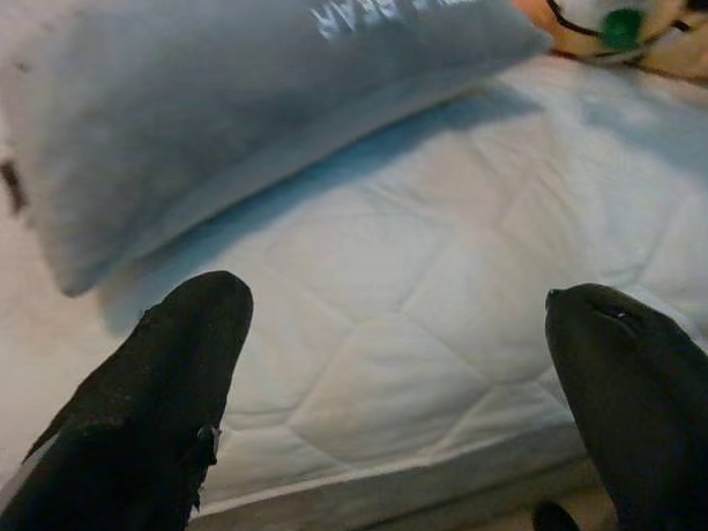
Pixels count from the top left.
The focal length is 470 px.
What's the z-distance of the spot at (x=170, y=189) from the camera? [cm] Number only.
30.6
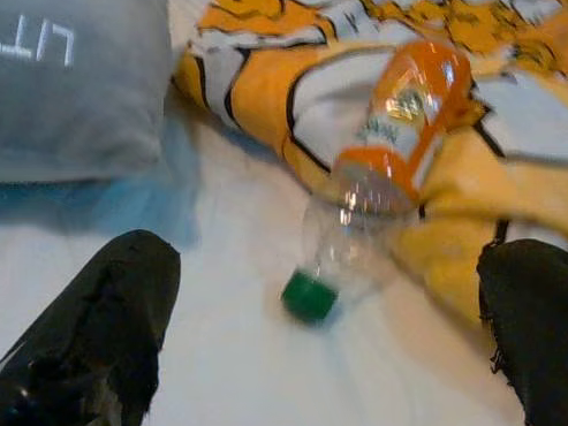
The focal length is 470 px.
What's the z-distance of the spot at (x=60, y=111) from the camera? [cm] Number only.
24.7
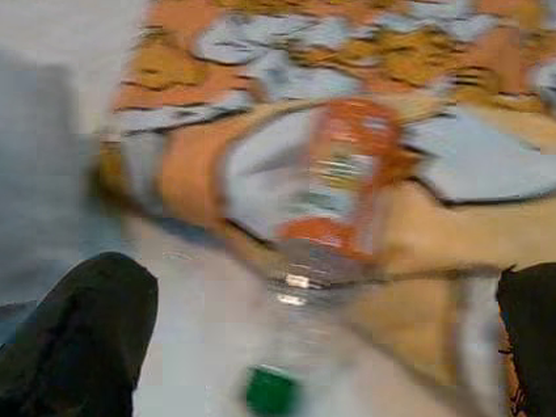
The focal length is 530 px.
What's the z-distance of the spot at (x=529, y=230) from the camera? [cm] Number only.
28.0
